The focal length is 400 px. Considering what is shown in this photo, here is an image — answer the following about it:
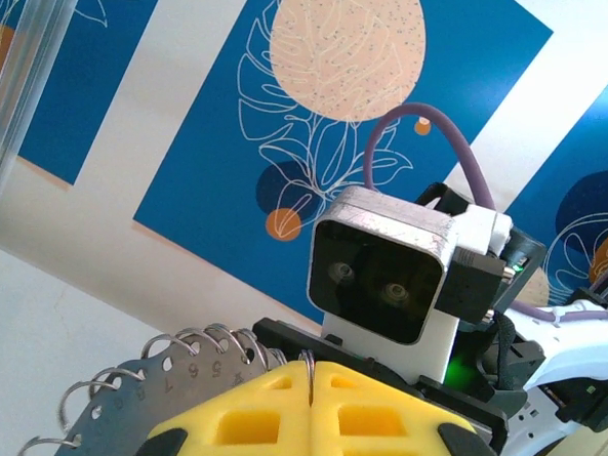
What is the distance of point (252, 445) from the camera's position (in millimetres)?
60

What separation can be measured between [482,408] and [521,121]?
0.631m

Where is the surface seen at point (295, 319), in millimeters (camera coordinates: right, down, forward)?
(-16, 173, 763)

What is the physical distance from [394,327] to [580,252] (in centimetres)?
74.7

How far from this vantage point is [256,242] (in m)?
0.716

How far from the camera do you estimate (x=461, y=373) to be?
0.249 m

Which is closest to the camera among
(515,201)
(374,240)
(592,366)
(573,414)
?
(374,240)

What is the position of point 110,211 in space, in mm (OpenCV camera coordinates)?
(-336, -28, 698)

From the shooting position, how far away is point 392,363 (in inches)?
6.23

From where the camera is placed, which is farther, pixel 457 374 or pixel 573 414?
pixel 573 414

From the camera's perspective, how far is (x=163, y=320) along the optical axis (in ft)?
2.501

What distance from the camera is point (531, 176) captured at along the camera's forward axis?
681 millimetres

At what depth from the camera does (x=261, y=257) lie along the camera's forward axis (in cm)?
72.5

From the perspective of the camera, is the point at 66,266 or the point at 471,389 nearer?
the point at 471,389

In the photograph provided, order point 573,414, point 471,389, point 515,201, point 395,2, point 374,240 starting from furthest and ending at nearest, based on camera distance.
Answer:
point 515,201 > point 395,2 > point 573,414 > point 471,389 > point 374,240

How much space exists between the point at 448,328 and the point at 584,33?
69.1cm

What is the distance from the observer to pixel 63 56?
0.622 m

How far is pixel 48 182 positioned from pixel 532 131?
814mm

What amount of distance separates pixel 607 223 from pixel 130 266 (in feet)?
2.812

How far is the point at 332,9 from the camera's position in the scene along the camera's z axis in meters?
0.603

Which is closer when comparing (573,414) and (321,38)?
(573,414)

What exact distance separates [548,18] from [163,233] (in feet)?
2.318

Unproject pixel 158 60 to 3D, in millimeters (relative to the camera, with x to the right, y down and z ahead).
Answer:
(-225, -258, 624)
